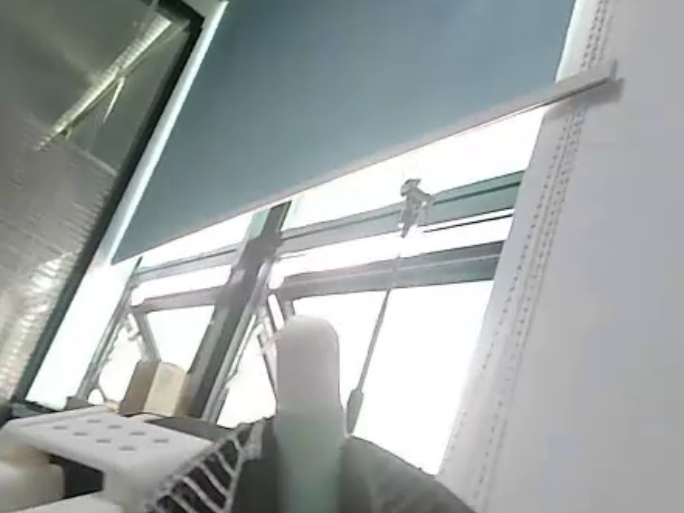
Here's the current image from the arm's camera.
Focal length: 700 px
Q: i need the depth for the surface at (554, 244)
Answer in m. Just the number.
A: 0.78
Q: From the camera's point of view, is the surface at (625, 509) or the surface at (444, 166) farther away?
A: surface at (444, 166)
Q: Tell me the distance from the viewpoint to the surface at (17, 219). Answer in m. Just the number.
A: 2.55
Q: Is the surface at (385, 250) nearer to the point the photo was taken from than the surface at (96, 37)? Return a boolean.
A: True
Q: Say the depth of the surface at (534, 183). Answer in m. Just the number.
A: 0.86
